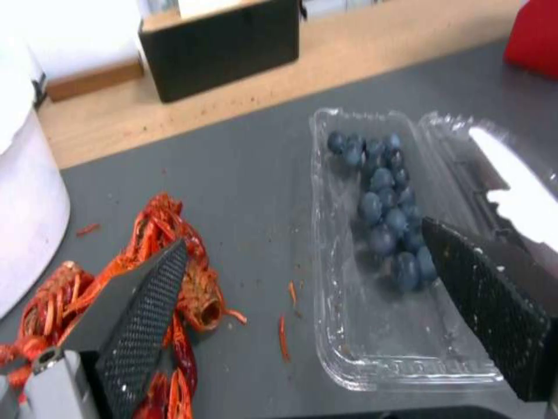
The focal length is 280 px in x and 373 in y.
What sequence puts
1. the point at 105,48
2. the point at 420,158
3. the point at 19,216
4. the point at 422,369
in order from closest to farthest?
the point at 422,369 → the point at 19,216 → the point at 420,158 → the point at 105,48

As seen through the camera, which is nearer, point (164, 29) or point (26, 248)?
point (26, 248)

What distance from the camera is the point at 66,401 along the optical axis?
0.061 meters

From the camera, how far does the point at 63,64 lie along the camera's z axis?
1.619ft

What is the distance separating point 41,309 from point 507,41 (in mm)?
596

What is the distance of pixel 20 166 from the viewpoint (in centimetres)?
21.2

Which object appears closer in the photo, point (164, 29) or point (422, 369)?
point (422, 369)

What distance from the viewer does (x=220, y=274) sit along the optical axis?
0.763ft

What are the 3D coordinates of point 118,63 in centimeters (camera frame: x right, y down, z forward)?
(-28.6, -20.2, 50.5)

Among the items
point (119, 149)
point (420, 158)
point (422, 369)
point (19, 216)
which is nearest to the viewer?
point (422, 369)

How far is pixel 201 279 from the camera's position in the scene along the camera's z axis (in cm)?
19.6

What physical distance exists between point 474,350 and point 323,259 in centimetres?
10.7

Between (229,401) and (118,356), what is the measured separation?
0.397ft

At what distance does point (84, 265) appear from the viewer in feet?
0.849

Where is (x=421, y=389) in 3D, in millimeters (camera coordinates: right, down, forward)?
(85, 78, 166)

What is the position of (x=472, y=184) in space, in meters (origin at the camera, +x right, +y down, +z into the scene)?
(0.176, -0.019, 0.255)

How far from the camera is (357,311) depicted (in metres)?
0.199

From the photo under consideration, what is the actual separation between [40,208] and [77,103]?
1.044ft

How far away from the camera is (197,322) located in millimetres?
187

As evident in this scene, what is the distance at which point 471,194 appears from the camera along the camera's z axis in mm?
248

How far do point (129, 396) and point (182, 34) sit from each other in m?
0.390

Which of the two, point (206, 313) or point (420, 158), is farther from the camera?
point (420, 158)

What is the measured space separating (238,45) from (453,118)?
0.970 ft
